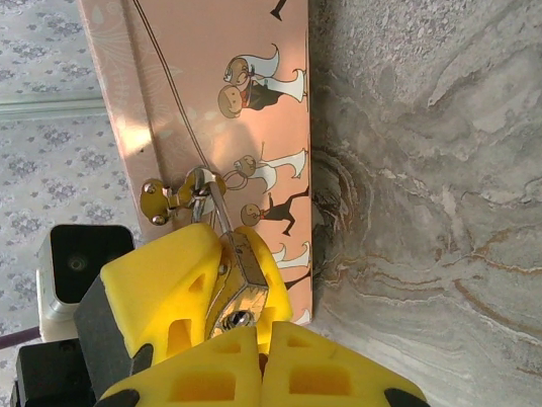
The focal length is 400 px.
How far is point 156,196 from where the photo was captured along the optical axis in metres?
0.160

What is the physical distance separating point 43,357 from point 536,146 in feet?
0.578

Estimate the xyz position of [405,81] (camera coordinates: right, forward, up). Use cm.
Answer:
(4.8, 14.2, 4.4)

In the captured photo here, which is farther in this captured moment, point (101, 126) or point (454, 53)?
point (101, 126)

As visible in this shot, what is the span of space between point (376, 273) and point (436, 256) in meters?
0.040

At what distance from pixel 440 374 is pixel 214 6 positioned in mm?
159

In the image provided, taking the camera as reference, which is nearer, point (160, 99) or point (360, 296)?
point (160, 99)

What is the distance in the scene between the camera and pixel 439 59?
12.7 cm

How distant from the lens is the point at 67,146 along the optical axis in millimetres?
769

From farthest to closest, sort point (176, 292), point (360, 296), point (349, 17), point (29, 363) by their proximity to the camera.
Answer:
point (360, 296) > point (349, 17) > point (29, 363) > point (176, 292)

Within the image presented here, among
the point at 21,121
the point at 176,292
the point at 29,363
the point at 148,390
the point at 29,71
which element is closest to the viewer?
the point at 148,390

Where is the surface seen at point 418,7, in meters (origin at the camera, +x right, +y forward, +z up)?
(0.049, 0.132, 0.065)

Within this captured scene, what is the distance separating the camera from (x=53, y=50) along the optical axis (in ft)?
2.148

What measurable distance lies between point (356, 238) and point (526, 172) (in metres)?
0.092

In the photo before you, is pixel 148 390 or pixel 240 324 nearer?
pixel 148 390

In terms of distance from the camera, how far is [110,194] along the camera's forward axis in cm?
76.7

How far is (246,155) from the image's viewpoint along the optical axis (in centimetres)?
17.1

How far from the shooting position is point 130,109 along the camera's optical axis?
14.4cm

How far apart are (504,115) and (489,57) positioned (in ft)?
0.055

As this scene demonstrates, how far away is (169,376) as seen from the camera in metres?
0.069

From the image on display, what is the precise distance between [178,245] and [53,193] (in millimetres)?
726

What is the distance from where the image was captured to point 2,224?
694 millimetres

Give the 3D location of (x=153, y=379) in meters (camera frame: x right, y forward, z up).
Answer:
(-0.020, 0.068, -0.030)
